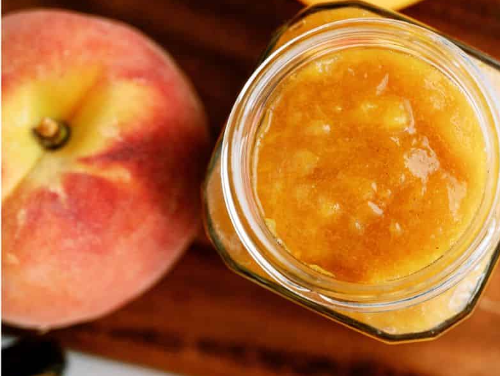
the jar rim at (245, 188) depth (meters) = 0.321
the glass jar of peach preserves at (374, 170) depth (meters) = 0.312
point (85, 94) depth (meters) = 0.349
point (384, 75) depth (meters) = 0.316
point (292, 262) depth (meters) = 0.318
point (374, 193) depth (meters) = 0.313
